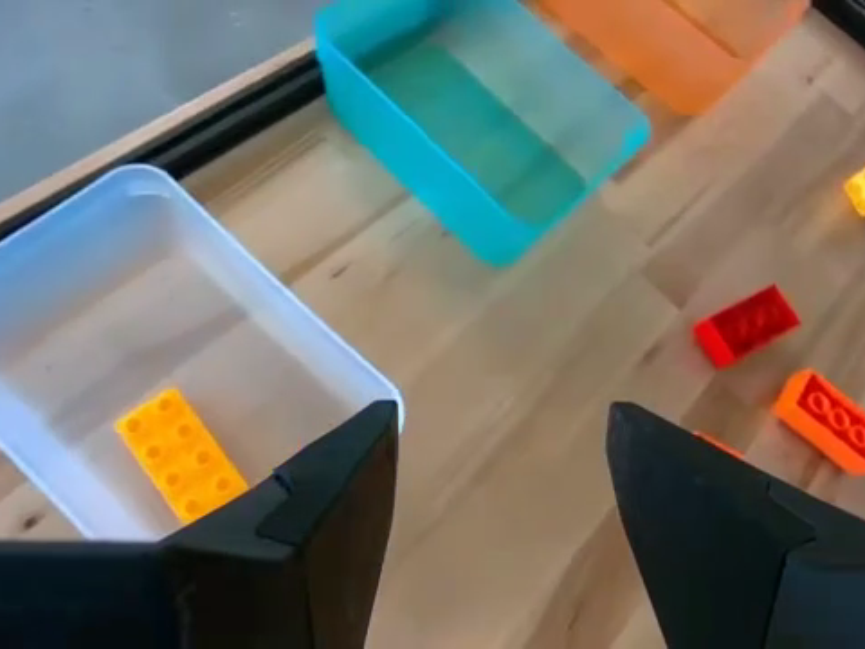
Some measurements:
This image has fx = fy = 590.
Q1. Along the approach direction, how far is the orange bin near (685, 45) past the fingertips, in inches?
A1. Estimated 14.5in.

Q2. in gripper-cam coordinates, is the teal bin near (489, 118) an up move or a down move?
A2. Up, as the camera sees it.

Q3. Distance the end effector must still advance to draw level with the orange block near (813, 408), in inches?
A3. 9.1in from the fingertips.

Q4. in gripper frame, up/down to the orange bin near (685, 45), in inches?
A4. Moving 4.2in up aligns it.

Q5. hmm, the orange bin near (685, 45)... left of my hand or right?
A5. Right, I think.

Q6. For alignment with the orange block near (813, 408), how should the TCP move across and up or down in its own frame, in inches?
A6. Go 8.3in right and 4.5in down.

